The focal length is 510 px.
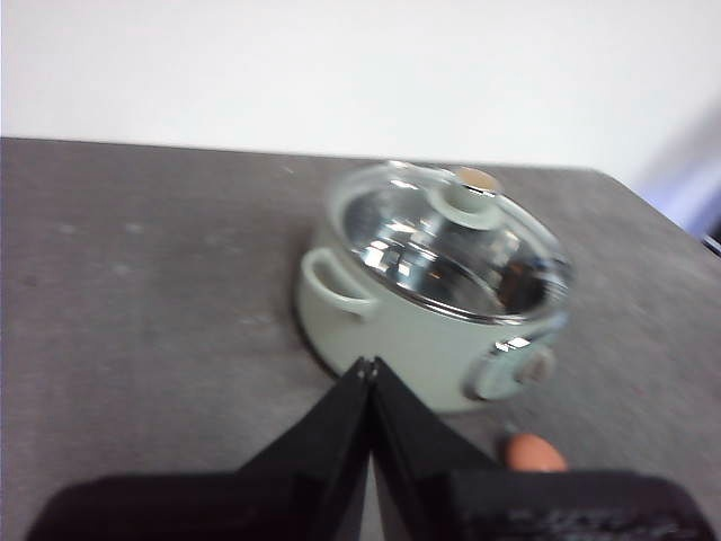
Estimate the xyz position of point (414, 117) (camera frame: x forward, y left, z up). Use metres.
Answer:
(0.853, -0.075, 0.256)

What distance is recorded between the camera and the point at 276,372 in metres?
0.458

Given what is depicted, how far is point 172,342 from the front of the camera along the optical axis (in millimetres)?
454

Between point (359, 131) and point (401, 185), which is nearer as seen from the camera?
point (401, 185)

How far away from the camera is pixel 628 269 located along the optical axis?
0.791 meters

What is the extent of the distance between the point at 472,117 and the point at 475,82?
0.065m

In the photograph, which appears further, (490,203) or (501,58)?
(501,58)

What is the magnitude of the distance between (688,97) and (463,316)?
1.031 m

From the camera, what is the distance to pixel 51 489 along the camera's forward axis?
335 mm

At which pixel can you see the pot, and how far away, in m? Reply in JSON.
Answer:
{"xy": [394, 333], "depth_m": 0.391}

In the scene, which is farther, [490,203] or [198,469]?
[490,203]

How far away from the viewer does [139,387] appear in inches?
16.12

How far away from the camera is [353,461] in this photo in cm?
10.0

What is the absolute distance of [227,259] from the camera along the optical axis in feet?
1.827

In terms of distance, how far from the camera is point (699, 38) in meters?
0.987

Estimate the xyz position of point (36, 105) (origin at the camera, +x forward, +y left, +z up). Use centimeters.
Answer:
(61.8, 40.0, 20.0)

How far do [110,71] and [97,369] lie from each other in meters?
0.398

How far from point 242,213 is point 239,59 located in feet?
0.700
